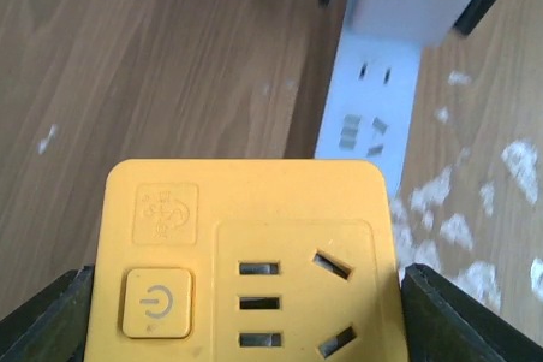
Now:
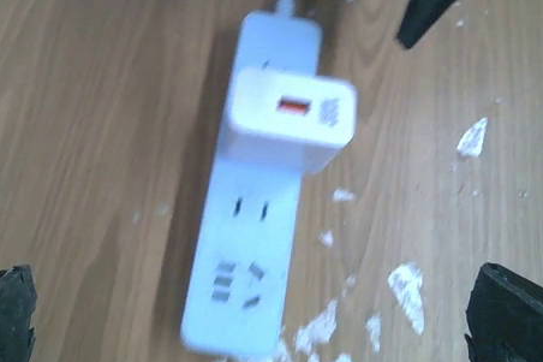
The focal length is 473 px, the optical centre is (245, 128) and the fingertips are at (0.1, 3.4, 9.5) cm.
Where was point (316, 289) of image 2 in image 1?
[431, 157]
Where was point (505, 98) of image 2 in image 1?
out of view
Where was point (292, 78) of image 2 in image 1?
out of view
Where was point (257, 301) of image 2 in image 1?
[380, 149]
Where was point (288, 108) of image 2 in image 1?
out of view
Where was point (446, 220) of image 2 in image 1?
out of view
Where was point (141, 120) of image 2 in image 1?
[270, 9]
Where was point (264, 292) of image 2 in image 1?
[387, 143]
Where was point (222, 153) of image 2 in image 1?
[348, 27]
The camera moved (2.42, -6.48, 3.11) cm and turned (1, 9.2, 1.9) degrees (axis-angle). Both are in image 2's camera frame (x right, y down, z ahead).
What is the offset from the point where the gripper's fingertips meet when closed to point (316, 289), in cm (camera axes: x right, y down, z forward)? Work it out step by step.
Match in image 1: (431, 157)
Lens distortion: small
Without the rotation = (431, 157) rotated by (-1, -9.2, -1.9) degrees = (349, 159)
Shift in y = 159 - 289 = -130 px
Pixels from centre = 159 - 128 = 31 px
Depth = (focal length * move down - pixels from centre * move ahead) / shift = (473 * (-6.48) - 31 * 3.11) / (-130) = (-3065.04 - 96.41) / (-130) = -3161.45 / (-130) = 24.3 cm
Right of the camera = (x - centre x) * depth / focal length = (316 - 245) * 24.3 / 473 = 3.6 cm
Down from the camera = (y - centre y) * depth / focal length = (289 - 128) * 24.3 / 473 = 8.3 cm
Offset = (right, down, depth) - fingertips = (3.6, 8.3, 24.3) - (0.1, 3.4, 9.5) = (3.5, 4.9, 14.8) cm
Between the fingers? no
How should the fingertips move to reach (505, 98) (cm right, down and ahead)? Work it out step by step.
Match in image 1: out of view, so can't triangulate
Depth ≈ 28.5 cm
Right of the camera ≈ 15.8 cm
Down from the camera ≈ -1.9 cm
Offset = (right, down, depth) - fingertips = (15.8, -1.9, 28.5) - (0.1, 3.4, 9.5) = (15.7, -5.3, 19.0) cm
Between the fingers? no
